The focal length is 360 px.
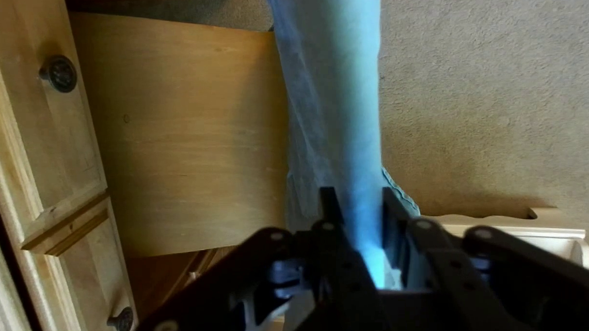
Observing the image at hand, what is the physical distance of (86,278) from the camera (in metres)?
0.363

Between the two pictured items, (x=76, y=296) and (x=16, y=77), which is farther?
(x=76, y=296)

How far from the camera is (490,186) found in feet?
3.091

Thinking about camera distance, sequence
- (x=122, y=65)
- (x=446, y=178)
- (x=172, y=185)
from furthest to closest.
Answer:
1. (x=446, y=178)
2. (x=172, y=185)
3. (x=122, y=65)

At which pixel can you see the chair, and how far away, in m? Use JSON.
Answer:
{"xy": [188, 133], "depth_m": 0.580}

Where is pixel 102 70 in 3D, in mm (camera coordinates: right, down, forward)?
(-304, -150, 559)

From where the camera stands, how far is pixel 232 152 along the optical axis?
58.1cm

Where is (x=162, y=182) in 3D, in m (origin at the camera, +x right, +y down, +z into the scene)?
(-0.228, 0.029, 0.614)

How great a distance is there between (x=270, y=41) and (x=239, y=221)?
303 mm

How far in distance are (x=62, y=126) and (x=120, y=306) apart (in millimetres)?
222

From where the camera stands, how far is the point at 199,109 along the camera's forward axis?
0.564m

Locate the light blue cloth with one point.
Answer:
[326, 110]

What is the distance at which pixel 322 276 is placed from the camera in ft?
0.320

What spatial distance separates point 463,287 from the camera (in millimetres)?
89

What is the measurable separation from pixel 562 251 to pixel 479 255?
0.975 m

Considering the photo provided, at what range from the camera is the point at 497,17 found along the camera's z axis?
2.623 feet

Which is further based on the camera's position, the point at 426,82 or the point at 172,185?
the point at 426,82

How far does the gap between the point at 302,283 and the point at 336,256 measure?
27 millimetres

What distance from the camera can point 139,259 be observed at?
69.8cm
